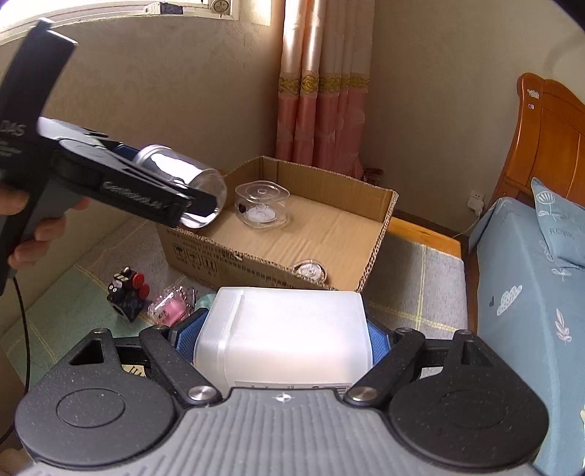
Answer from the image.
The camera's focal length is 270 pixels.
Input: For my depth test, please say which of point column 385, row 115 and point column 359, row 264 is the farther object.
Output: point column 385, row 115
Input: Compute the depth of point column 504, row 167 in camera coordinates. (Unit: centimeters)
Output: roughly 90 cm
Input: Point to the cardboard box, then give the depth in centimeters.
Output: column 292, row 234, 39 cm
